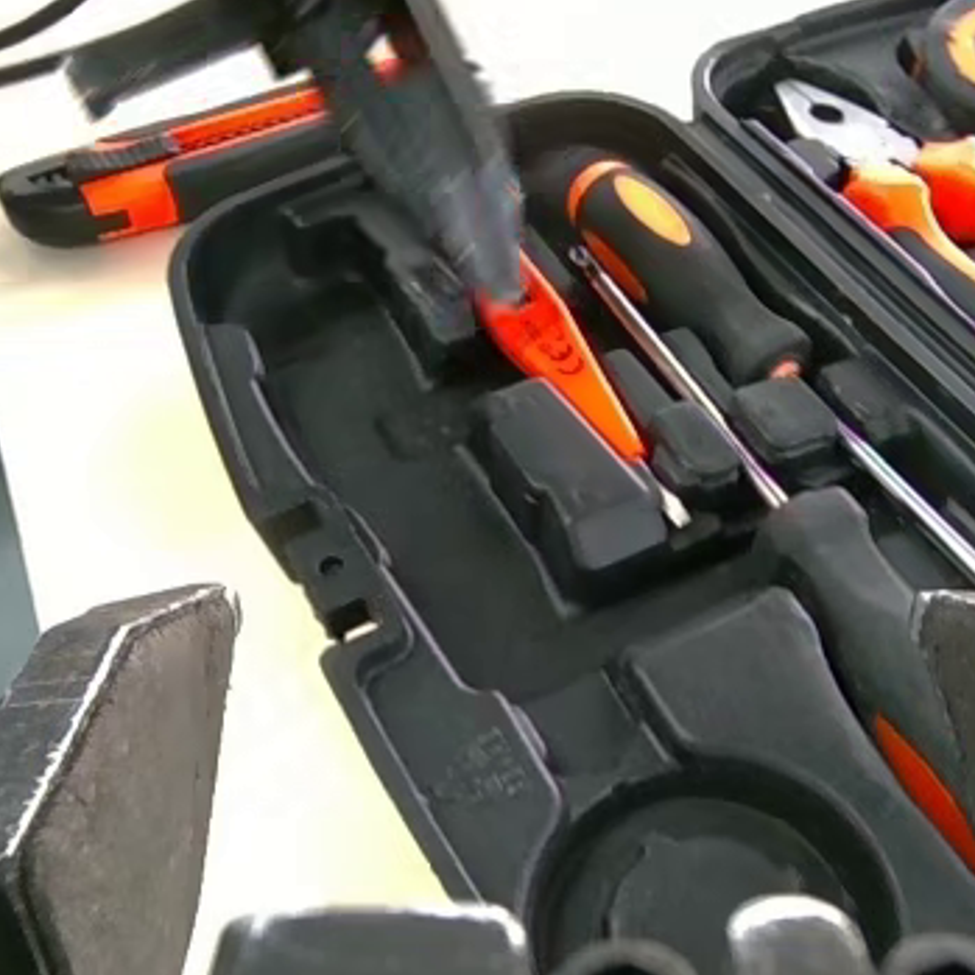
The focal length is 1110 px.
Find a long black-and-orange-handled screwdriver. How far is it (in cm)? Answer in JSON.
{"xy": [660, 252], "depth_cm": 25.5}
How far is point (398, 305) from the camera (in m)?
0.260
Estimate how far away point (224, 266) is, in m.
0.259
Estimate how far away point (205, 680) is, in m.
0.097
